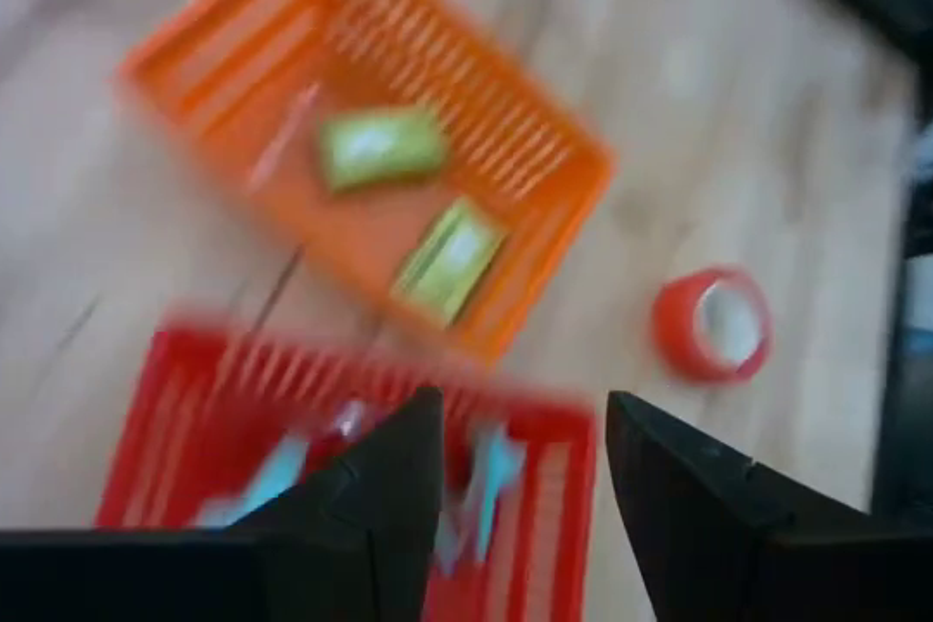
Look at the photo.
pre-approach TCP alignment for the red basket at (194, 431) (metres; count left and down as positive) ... (+0.113, +0.052)
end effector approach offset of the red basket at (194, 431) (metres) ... 0.078
